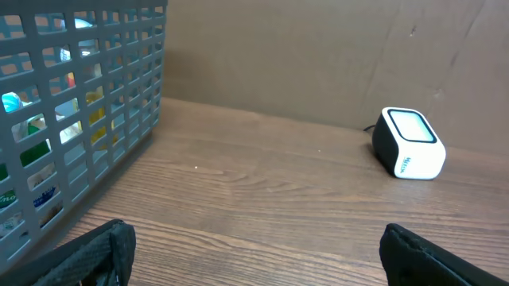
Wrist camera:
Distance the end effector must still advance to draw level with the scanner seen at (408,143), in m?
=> Close to 0.323 m.
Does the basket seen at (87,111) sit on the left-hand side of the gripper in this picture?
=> yes
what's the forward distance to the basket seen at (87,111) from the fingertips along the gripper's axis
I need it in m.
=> Looks like 0.172 m.
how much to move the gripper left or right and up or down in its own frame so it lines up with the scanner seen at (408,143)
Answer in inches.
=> Move the gripper 10.3 in to the right and 4.7 in down.
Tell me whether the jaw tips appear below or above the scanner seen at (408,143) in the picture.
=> The jaw tips appear below the scanner seen at (408,143) in the picture.
